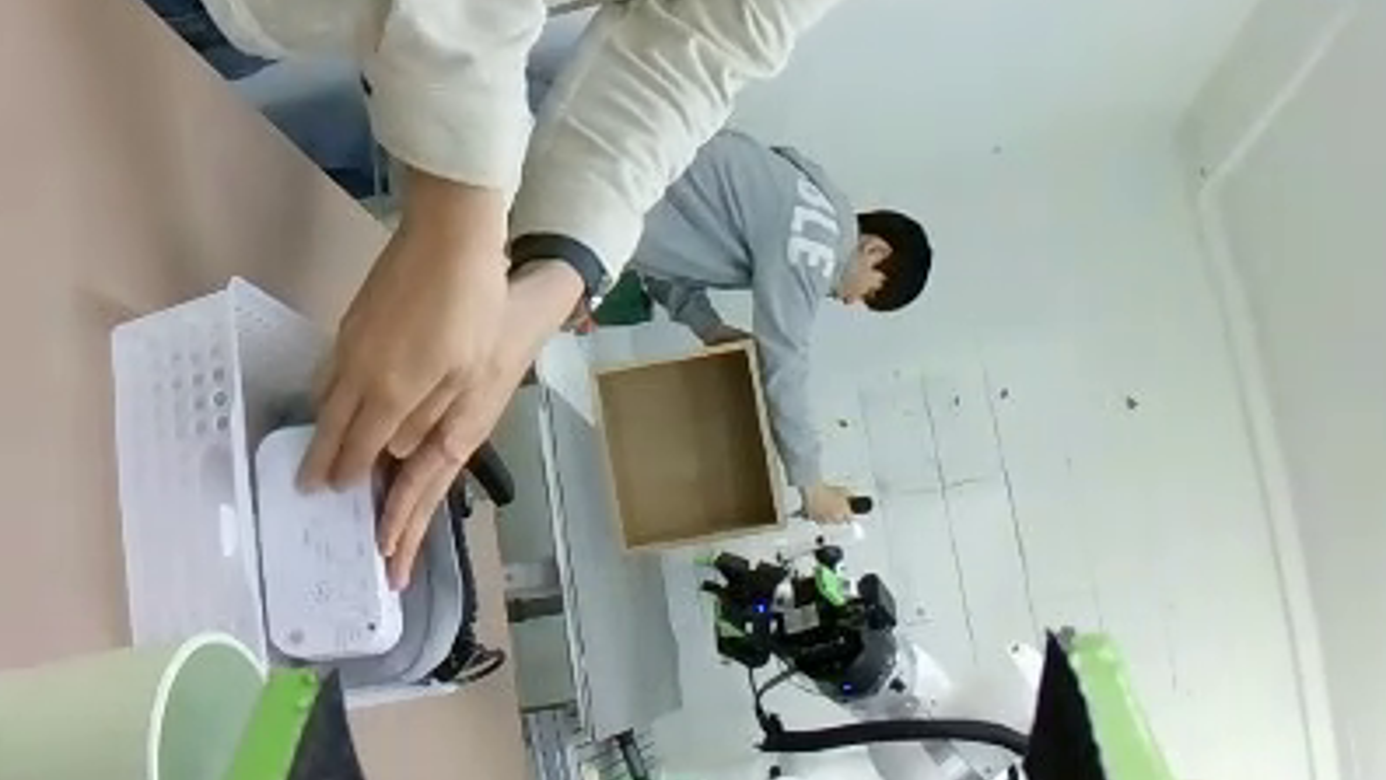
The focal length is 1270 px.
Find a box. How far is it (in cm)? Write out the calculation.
Position in the image: (680, 417)
Edge pixels: (674, 362), (706, 541)
Apparent size = √((706 − 674)² + (541 − 362)²) = 182 px
Physical size ≈ 34.4 cm
Distance = focal length × physical size / apparent size = 1270 × 34.4 / 182 = 240.0 cm
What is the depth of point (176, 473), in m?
0.569
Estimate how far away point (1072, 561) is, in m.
3.290
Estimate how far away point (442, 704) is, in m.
0.959
